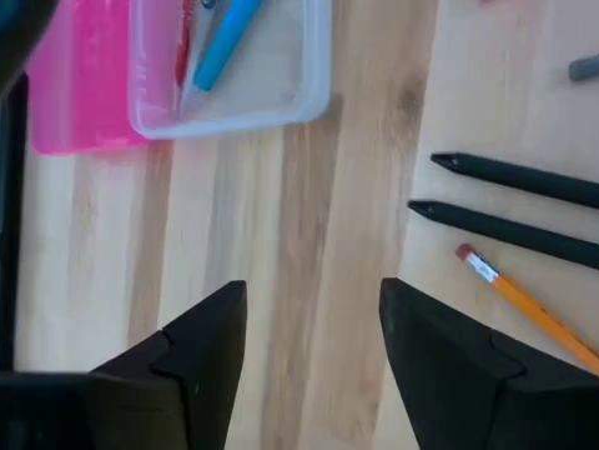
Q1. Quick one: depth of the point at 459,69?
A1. 7.6 inches.

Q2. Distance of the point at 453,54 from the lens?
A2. 7.6 inches.

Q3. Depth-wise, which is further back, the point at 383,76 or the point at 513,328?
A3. The point at 383,76.

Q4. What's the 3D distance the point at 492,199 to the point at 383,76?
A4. 3.2 inches.

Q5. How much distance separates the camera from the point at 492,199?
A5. 7.3 inches.

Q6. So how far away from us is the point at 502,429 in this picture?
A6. 2.3 inches.

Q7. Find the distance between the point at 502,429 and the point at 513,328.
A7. 5.5 inches.

